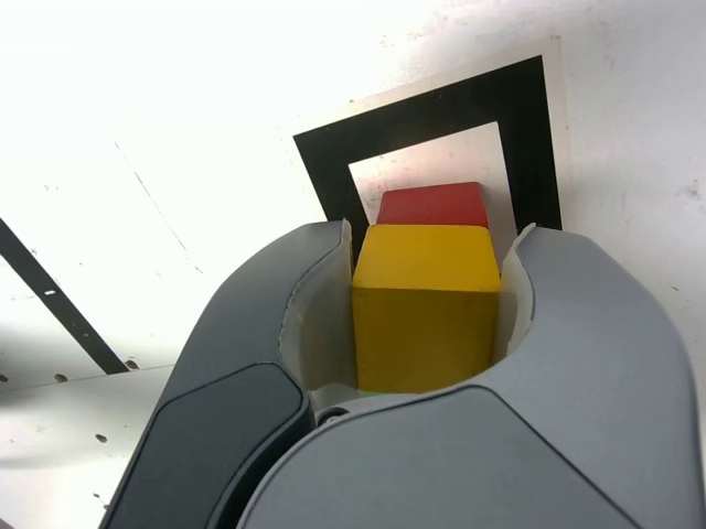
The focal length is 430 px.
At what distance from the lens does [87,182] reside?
206 mm

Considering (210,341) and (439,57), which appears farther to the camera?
(439,57)

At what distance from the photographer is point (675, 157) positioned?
0.161 metres

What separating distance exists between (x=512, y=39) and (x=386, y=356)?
117 millimetres

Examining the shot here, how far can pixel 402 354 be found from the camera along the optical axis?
0.121 metres

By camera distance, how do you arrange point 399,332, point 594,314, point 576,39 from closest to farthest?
point 594,314
point 399,332
point 576,39

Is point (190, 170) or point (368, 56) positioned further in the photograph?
point (190, 170)

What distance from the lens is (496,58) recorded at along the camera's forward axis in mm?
153

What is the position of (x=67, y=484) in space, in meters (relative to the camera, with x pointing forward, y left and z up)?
(0.386, 0.255, -0.199)

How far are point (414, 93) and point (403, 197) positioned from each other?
40 mm

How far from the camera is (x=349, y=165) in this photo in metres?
0.182

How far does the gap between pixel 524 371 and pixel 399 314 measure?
0.053 m

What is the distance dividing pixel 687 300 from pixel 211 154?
224 millimetres

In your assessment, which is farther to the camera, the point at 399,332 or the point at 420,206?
the point at 420,206

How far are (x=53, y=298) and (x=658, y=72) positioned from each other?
314 mm

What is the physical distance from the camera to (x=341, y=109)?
170 millimetres

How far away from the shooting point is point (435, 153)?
174mm

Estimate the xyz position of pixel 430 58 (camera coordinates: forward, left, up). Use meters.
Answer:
(0.156, -0.029, 0.075)

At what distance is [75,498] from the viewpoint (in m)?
0.400

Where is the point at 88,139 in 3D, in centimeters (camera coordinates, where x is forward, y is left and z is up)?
(19.4, 11.8, 5.7)

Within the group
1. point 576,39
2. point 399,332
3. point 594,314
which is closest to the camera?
point 594,314

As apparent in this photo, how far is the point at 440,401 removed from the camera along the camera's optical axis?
61mm

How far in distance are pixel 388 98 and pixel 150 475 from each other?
0.483 feet
